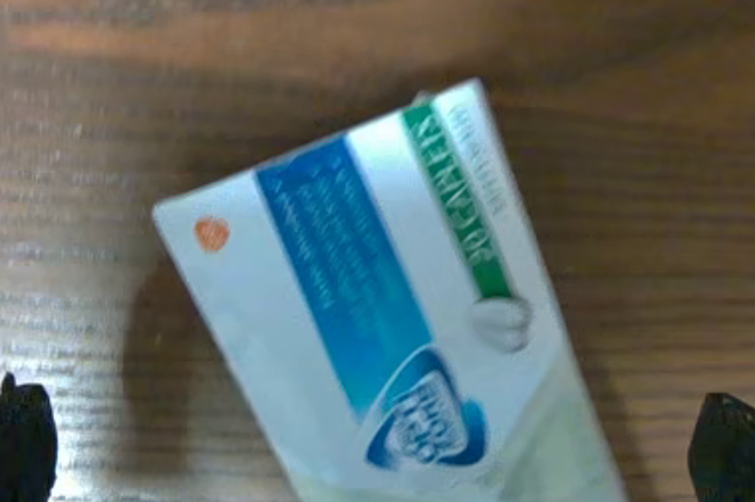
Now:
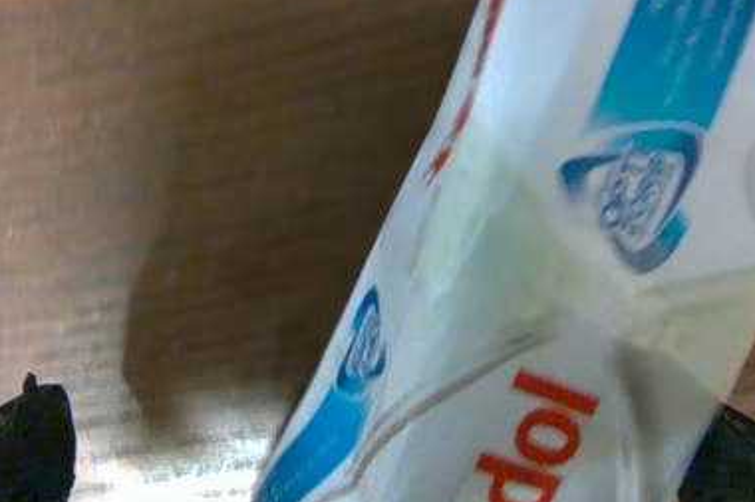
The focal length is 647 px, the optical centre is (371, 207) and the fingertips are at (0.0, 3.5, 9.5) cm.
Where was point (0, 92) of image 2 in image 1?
[42, 134]
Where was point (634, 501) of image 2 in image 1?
out of view
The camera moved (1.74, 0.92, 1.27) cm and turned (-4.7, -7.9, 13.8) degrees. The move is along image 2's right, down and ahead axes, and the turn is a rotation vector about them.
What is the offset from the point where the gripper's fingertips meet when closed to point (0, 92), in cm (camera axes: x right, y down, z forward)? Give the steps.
Same point in image 1: (42, 134)
Lens distortion: small
Without the rotation = (42, 134) rotated by (4.7, 7.9, -13.8) degrees = (131, 153)
Shift in x = 131 - 0 = 131 px
Pixels from centre = 131 - 371 = -240 px
Depth = (focal length · move right - pixels from centre · move ahead) / shift = (647 · 1.74 - (-240) · 1.27) / 131 = (1125.78 - (-304.8)) / 131 = 1430.58 / 131 = 10.9 cm
Right of the camera = (x - centre x) · depth / focal length = (0 - 371) · 10.9 / 647 = -6.3 cm
Down from the camera = (y - centre y) · depth / focal length = (92 - 207) · 10.9 / 647 = -1.9 cm
Offset = (right, down, depth) - fingertips = (-6.3, -1.9, 10.9) - (0.0, 3.5, 9.5) = (-6.3, -5.4, 1.4) cm
Would closing now pinch that exact spot? no
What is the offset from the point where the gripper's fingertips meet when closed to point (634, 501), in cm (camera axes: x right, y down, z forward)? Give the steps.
Same point in image 1: out of view, so can't triangulate
Depth ≈ 7.8 cm
Right of the camera = (x - centre x) · depth / focal length = (634 - 371) · 7.8 / 647 = 3.2 cm
Down from the camera = (y - centre y) · depth / focal length = (501 - 207) · 7.8 / 647 = 3.5 cm
Offset = (right, down, depth) - fingertips = (3.2, 3.5, 7.8) - (0.0, 3.5, 9.5) = (3.2, 0.0, -1.7) cm
Would closing now pinch that exact spot? maybe
